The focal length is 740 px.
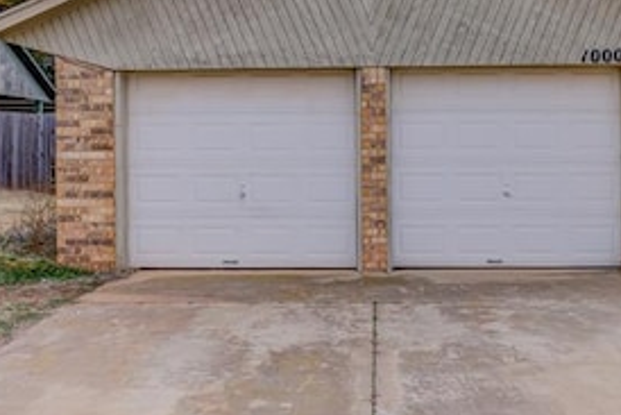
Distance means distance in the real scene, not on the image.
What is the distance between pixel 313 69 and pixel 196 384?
14.2ft

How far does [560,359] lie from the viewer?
17.4ft

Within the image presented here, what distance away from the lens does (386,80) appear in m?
8.22

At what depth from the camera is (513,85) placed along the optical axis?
825 centimetres

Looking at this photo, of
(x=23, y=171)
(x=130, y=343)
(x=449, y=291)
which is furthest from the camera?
(x=23, y=171)

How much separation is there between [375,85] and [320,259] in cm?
209

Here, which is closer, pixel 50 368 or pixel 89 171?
pixel 50 368

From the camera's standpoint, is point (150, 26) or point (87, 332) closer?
point (87, 332)

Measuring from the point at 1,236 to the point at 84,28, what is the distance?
10.8 feet

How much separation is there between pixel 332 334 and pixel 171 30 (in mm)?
4133

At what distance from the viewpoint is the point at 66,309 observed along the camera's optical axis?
7221 mm

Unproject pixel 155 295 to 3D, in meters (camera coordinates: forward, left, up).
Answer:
(7.66, 1.52, -0.85)

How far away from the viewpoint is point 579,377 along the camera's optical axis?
4922mm

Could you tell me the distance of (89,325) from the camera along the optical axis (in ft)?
21.8

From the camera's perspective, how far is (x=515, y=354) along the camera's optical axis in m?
5.43

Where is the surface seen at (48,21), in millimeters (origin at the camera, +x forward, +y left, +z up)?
(8457, 2920, 2112)

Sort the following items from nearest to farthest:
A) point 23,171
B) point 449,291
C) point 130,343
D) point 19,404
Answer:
point 19,404 < point 130,343 < point 449,291 < point 23,171

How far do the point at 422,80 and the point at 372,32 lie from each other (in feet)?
2.61

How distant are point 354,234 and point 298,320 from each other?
2150mm

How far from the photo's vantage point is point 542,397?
4577mm

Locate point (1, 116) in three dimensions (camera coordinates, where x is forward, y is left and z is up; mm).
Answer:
(20644, 8281, 2516)

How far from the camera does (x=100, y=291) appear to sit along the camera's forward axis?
7.92 m

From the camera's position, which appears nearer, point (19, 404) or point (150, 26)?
point (19, 404)
